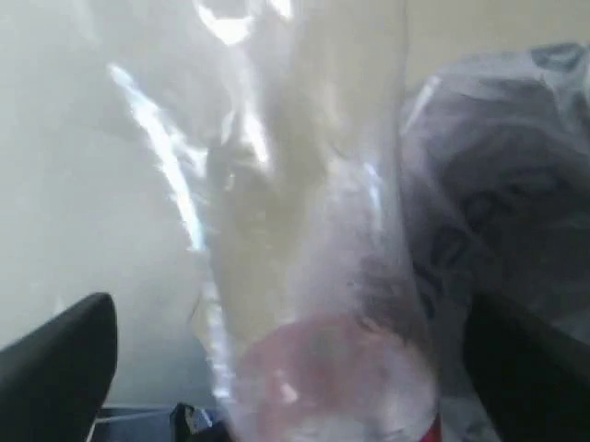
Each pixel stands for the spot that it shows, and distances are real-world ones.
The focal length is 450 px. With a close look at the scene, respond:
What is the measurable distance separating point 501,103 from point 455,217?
0.419ft

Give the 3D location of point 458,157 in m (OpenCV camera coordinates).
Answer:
(0.124, -0.034, 0.342)

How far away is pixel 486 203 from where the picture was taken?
1.245 feet

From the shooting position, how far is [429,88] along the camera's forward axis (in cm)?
28.3

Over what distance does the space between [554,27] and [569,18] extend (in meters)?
0.015

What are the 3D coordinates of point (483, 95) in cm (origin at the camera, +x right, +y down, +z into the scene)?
(11.4, -6.4, 27.4)

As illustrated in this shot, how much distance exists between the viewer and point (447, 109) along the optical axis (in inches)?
11.69

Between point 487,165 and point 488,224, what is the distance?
0.060 metres

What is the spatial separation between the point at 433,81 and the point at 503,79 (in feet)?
0.136

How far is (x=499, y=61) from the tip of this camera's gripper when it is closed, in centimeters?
20.1

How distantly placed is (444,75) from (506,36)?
1.068 ft

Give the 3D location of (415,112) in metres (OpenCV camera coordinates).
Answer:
(0.080, -0.059, 0.300)

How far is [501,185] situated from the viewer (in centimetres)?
36.7

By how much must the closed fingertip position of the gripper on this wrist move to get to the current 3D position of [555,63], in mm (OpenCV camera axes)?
(129, -100, 105)

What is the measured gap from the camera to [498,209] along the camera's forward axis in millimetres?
380

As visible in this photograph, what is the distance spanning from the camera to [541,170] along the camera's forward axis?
0.338m

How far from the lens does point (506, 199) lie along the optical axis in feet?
1.230

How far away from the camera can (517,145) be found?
31.8cm

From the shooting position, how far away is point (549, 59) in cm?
22.7

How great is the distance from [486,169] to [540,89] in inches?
4.83
